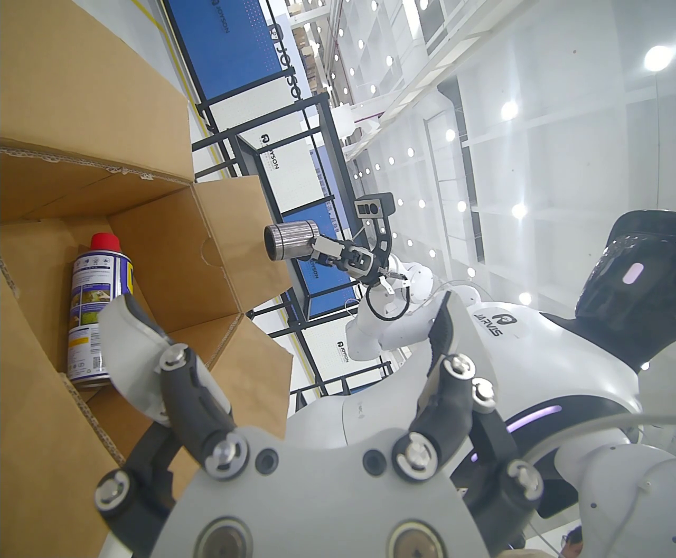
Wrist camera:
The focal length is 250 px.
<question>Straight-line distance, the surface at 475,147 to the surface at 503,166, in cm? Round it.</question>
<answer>Around 68 cm</answer>
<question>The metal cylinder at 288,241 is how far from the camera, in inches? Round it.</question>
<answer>Around 14 in</answer>
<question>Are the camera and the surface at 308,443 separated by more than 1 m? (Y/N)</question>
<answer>N</answer>
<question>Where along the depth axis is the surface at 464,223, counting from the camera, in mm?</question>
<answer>Around 5510 mm</answer>
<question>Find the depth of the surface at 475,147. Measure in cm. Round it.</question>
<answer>Around 478 cm</answer>
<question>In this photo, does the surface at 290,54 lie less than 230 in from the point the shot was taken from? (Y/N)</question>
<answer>Y</answer>
